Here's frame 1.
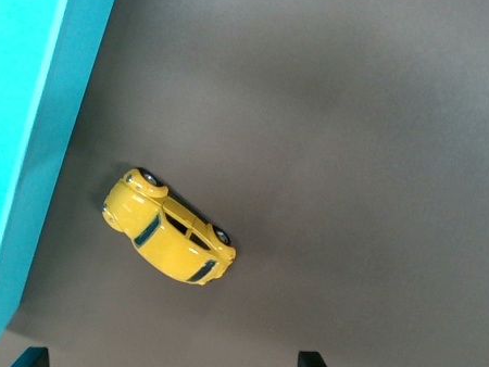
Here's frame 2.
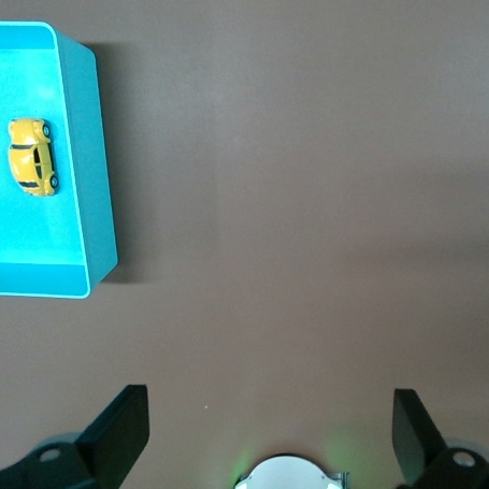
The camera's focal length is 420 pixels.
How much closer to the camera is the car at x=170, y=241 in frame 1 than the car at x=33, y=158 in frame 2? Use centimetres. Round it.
25 cm
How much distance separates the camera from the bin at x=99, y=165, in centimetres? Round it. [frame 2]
56 cm
